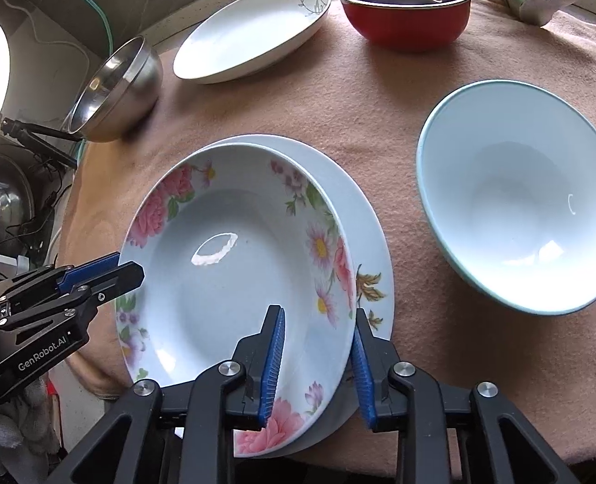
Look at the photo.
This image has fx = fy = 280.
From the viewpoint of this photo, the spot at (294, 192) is 5.4 in away.
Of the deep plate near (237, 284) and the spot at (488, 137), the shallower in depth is the spot at (488, 137).
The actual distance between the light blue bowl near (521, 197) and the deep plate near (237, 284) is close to 6.8 in.
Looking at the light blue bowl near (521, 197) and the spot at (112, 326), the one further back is the spot at (112, 326).
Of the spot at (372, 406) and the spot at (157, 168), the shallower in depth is the spot at (372, 406).
